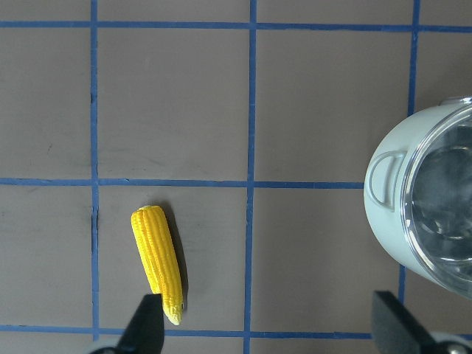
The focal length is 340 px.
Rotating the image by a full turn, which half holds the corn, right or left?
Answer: left
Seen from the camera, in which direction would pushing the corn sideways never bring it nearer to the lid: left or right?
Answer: left
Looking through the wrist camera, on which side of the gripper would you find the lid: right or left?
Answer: right
